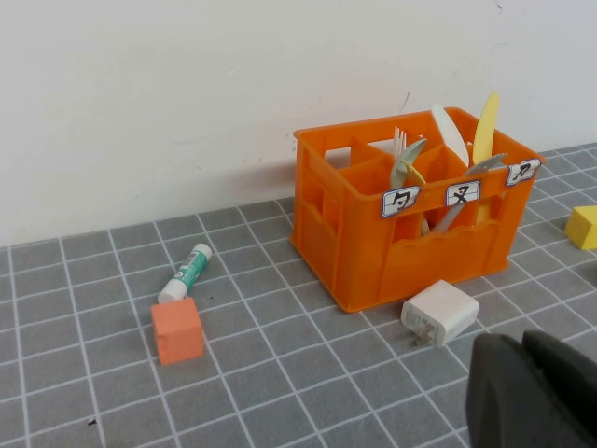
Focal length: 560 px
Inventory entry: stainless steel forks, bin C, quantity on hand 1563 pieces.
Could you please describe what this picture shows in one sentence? An orange divided caddy holding utensils stands on a grey tiled surface against a pale wall, with a few small blocks and a white-and-green tube nearby.
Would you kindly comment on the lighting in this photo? Soft and fairly even
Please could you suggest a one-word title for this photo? Cutlery
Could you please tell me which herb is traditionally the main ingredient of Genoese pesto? Fresh basil
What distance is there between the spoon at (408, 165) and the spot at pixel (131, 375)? 29.4 cm
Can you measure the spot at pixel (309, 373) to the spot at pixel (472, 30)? 46.3 cm
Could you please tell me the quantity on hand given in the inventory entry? The quantity on hand is 1563 pieces.
